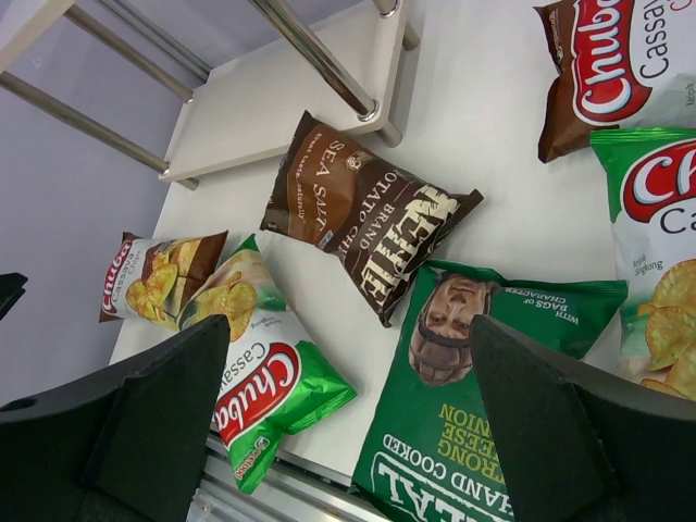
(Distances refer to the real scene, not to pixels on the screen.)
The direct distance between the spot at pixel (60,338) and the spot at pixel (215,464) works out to 17.6 inches.
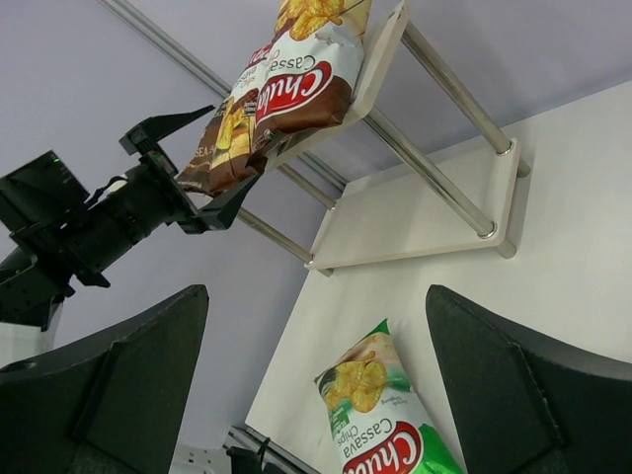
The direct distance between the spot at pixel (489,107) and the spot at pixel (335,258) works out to 17.0 inches.
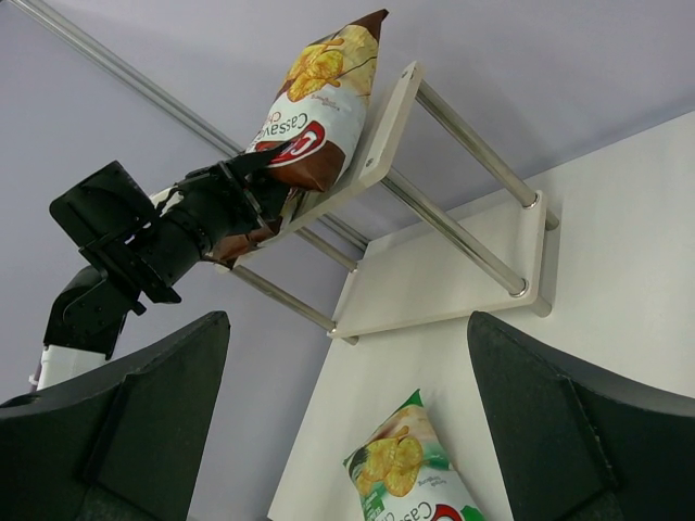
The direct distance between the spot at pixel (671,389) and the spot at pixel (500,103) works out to 19.1 inches.
